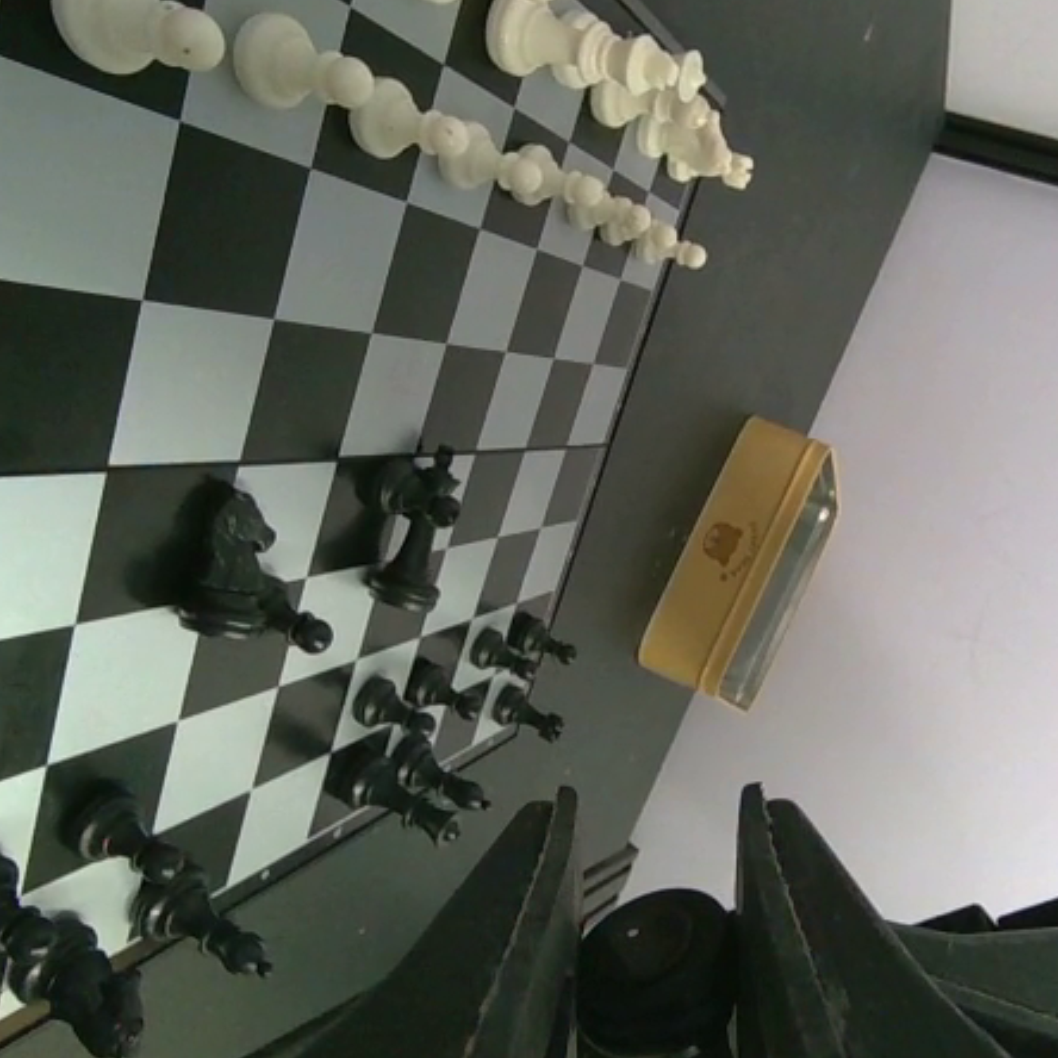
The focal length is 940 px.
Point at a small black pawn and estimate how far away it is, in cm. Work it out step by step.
Pixel: (177, 909)
Edges: (142, 890), (261, 939)
Span in the image = √((261 − 142)² + (939 − 890)²) = 129 px
Actual span ≈ 3.1 cm
Depth = focal length × actual span ÷ span in the image = 940 × 3.1 ÷ 129 = 22.6 cm
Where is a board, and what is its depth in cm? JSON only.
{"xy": [165, 289], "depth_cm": 16.8}
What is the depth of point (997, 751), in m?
0.784
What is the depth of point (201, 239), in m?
0.171
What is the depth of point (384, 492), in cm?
24.4
